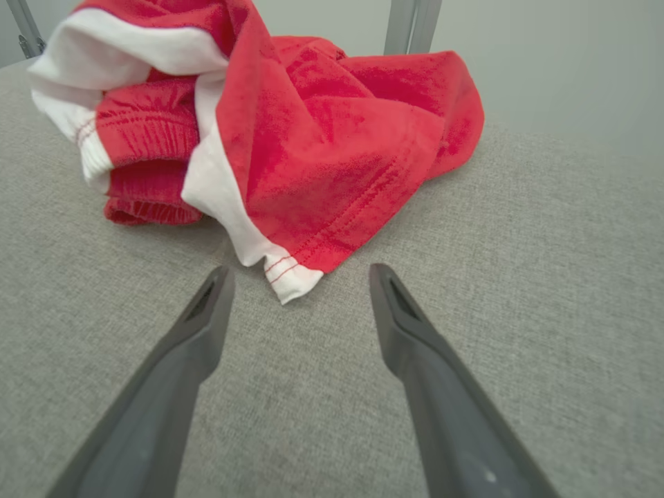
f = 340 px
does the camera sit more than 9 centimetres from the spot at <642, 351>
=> Yes.
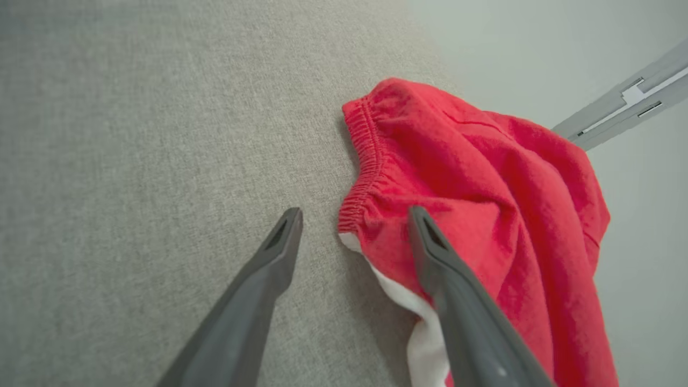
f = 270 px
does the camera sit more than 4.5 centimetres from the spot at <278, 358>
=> Yes.
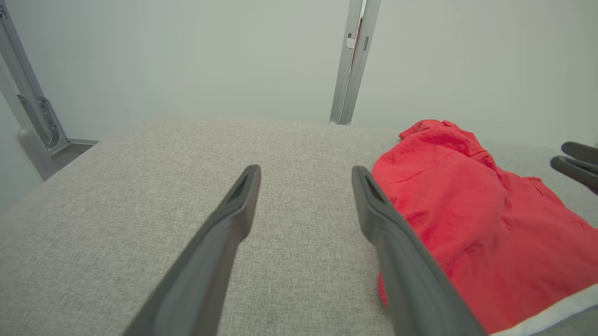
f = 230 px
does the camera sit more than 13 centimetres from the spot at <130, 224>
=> Yes.
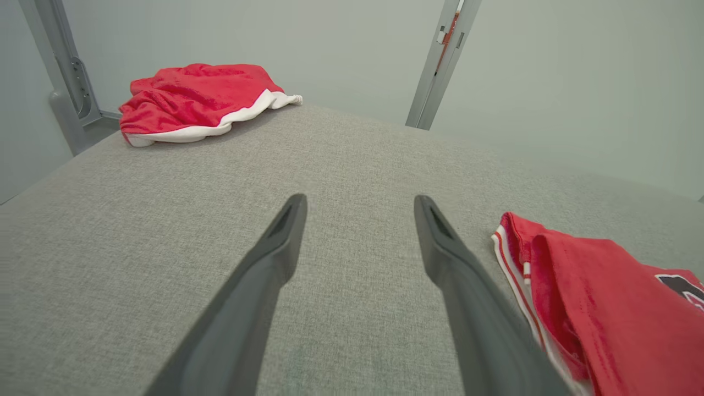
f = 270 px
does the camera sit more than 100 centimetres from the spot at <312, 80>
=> No.
